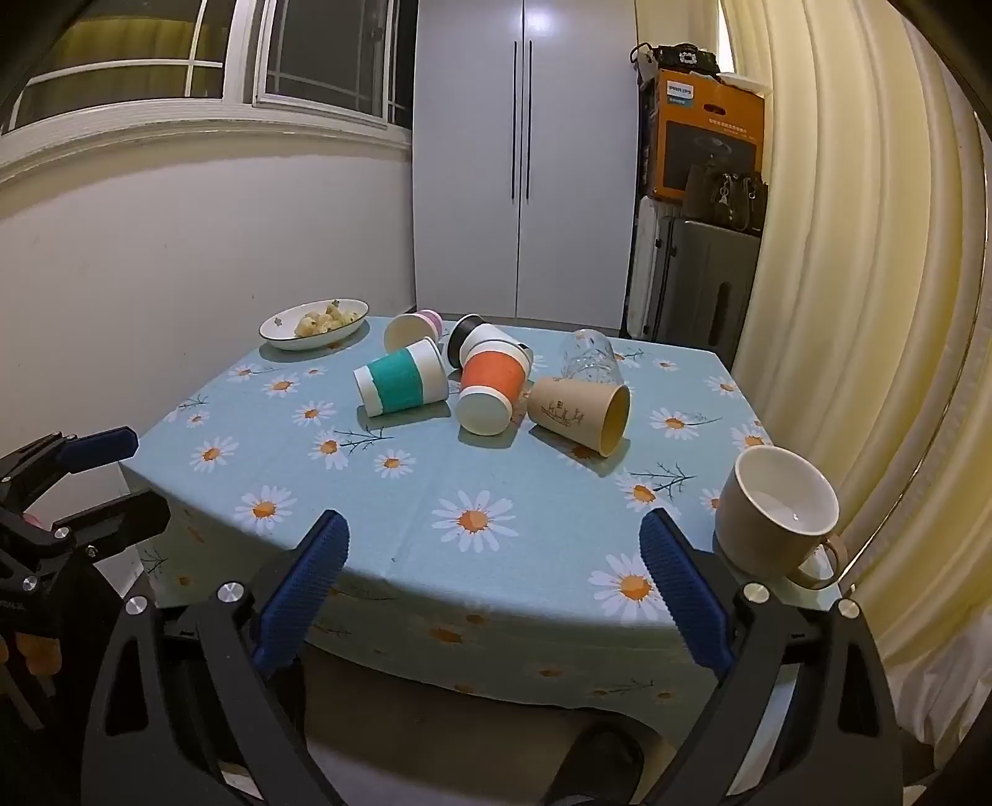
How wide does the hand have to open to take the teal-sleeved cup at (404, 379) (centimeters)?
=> 6.2
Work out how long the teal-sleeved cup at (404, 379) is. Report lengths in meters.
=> 0.092
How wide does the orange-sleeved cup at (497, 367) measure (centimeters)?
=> 6.0
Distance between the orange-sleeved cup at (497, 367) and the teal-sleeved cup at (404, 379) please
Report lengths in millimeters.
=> 97
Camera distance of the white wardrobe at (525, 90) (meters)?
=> 1.188
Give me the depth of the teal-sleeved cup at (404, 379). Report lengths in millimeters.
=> 388
